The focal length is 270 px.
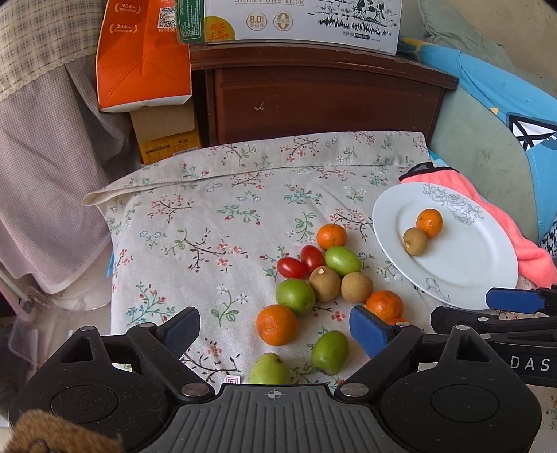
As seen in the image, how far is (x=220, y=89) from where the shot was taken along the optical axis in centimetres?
35.1

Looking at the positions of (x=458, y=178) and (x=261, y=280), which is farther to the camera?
(x=458, y=178)

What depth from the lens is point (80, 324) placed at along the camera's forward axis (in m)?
0.499

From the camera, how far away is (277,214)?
1.025 feet

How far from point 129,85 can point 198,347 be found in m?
0.421

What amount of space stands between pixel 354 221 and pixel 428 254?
0.307 ft

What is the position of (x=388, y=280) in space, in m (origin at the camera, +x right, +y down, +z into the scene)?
(0.108, 0.052, 0.247)

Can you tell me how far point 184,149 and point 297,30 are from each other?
1.082 feet

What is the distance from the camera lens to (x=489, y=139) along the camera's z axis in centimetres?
37.2

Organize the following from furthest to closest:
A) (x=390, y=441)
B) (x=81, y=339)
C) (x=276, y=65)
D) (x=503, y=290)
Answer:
(x=276, y=65) → (x=503, y=290) → (x=81, y=339) → (x=390, y=441)

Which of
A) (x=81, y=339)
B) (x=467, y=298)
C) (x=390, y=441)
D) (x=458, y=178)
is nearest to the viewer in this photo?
(x=390, y=441)

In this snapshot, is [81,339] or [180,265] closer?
[81,339]

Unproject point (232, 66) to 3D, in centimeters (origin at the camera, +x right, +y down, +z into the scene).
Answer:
(-6.0, -21.7, 31.7)

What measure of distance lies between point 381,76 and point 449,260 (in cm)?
31.7

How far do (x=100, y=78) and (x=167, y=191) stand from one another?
0.261 meters

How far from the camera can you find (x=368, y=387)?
0.058 m

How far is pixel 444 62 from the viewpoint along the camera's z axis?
423mm

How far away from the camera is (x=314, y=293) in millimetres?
212

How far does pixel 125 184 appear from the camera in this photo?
33.5cm

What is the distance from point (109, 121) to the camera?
0.396 metres

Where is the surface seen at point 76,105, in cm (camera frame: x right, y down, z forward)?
(-33.3, -20.8, 32.6)

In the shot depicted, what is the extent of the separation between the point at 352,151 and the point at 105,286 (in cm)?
59.3

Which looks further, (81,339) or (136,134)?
(136,134)
